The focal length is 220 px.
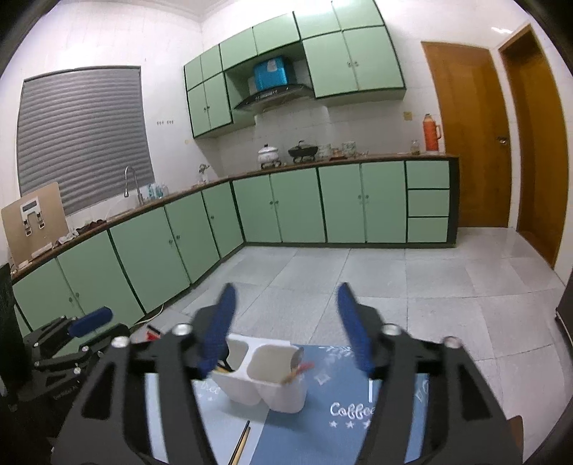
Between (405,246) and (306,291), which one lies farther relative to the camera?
(405,246)

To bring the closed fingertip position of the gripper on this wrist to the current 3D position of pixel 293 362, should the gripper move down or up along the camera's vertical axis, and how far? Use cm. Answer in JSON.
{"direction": "down", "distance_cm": 14.0}

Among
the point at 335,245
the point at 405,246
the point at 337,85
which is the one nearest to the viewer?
the point at 337,85

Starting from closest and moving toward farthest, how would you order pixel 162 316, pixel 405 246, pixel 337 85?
1. pixel 162 316
2. pixel 337 85
3. pixel 405 246

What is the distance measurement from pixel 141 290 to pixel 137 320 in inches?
9.22

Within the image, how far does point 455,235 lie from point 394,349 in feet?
6.392

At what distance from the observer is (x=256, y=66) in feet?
5.910

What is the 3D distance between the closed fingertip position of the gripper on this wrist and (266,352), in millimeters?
217

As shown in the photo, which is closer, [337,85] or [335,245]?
[337,85]

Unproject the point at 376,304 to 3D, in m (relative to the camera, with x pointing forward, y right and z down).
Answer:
(1.180, 0.533, 0.419)

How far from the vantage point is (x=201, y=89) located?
1.999 meters

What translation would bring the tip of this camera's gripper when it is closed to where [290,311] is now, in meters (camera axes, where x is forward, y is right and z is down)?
(1.162, 0.022, 0.441)

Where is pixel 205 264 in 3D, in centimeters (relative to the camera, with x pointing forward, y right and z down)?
(186.2, -73.3, 27.0)

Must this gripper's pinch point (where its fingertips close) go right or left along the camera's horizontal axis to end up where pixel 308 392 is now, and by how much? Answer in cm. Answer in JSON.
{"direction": "right", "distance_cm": 3.6}

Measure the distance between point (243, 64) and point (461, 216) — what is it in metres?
2.802

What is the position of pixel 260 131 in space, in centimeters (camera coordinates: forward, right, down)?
(240.7, -31.8, -121.9)

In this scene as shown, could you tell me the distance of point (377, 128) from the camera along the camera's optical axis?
1876 millimetres

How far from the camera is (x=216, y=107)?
6.654 feet

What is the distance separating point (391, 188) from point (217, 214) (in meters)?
1.578

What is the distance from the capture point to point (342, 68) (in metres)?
1.402

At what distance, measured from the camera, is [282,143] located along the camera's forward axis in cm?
235.9

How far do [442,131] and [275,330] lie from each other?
89.47 inches

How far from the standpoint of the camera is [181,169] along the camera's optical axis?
7.250 ft

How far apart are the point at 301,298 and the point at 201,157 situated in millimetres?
2102

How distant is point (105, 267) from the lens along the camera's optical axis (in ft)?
3.443

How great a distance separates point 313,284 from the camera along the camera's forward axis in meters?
1.529

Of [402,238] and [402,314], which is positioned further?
[402,238]
